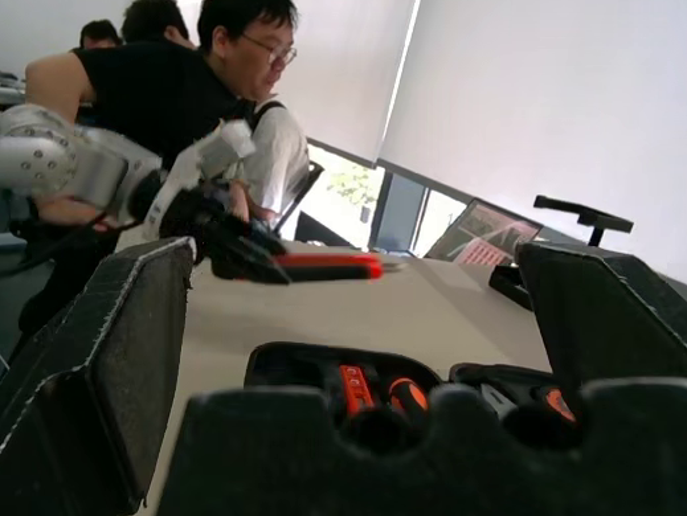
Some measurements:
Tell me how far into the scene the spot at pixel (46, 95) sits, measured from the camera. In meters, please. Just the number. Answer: 0.830
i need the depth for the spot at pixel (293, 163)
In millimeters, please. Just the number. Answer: 1466
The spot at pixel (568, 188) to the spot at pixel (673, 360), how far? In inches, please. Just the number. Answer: 43.8
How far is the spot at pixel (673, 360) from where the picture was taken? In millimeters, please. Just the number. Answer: 63
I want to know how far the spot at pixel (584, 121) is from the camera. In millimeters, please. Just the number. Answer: 1065
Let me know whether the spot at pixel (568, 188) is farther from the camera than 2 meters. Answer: no
